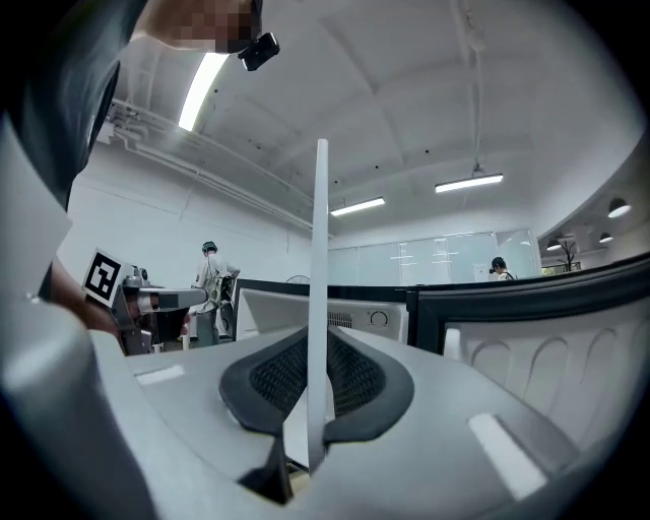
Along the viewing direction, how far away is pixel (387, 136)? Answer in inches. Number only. 91.3
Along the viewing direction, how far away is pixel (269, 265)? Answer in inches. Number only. 140.4
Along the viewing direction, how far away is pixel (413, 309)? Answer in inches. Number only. 5.8
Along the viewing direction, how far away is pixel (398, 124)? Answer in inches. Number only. 79.8
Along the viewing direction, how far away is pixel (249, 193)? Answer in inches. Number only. 111.1
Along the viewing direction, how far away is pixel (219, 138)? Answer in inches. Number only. 89.2
